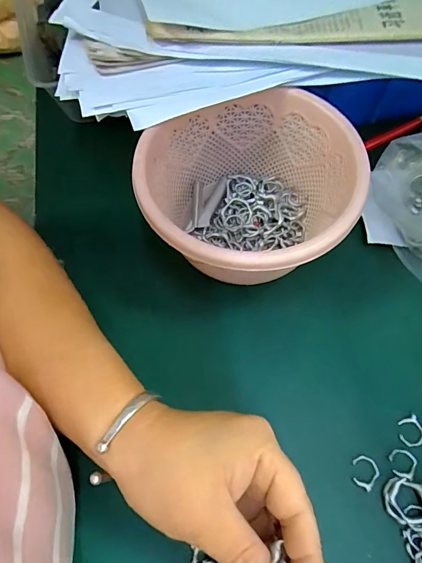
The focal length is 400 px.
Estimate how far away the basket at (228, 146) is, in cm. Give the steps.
Opposite edges: (131, 180), (369, 180)
True size ≈ 17.3 cm
Apparent size = 369 - 131 = 238 px
Distance from the camera = focal length × true size / apparent size = 400 × 17.3 / 238 = 29.1 cm
